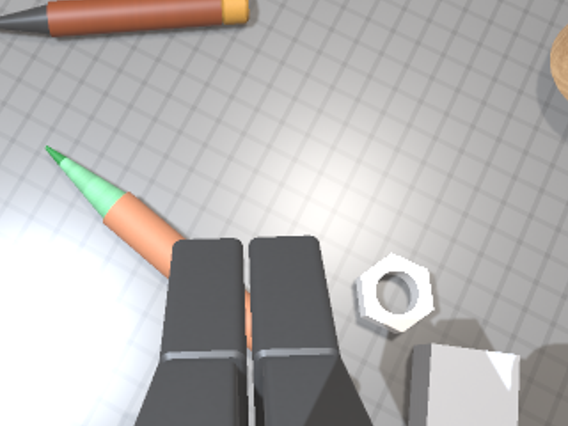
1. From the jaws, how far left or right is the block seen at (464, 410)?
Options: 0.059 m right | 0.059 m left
0.059 m right
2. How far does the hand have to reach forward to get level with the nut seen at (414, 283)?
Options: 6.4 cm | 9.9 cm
9.9 cm
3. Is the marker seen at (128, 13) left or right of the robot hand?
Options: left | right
left
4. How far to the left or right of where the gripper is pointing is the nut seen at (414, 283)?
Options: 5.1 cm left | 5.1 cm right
5.1 cm right
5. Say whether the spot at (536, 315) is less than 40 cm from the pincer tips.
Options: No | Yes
Yes
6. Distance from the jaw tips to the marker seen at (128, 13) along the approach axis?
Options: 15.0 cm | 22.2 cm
15.0 cm
